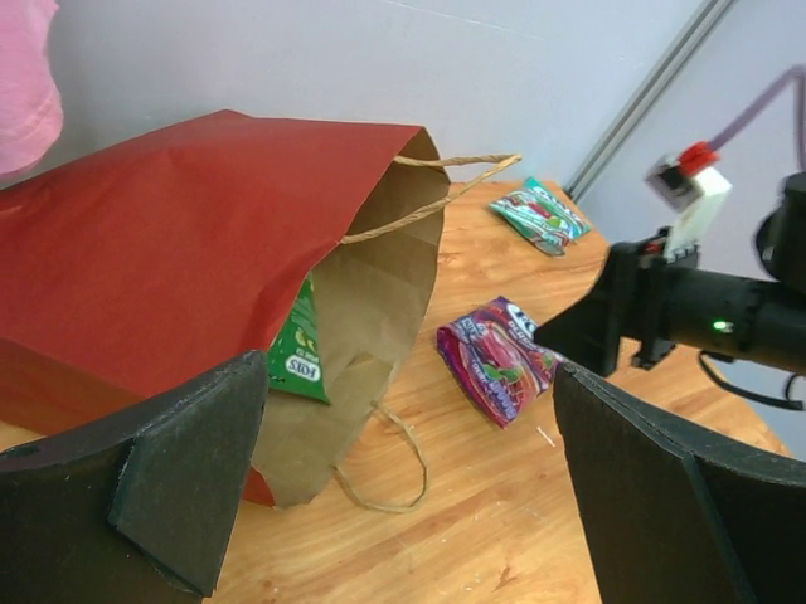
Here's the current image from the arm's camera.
If the gripper must move toward the green packet @ [295, 365], should it shift right or left in this view? Answer: Left.
Could the gripper sweep through the whole left half of the photo and hit the part of the bag @ [158, 254]? Answer: Yes.
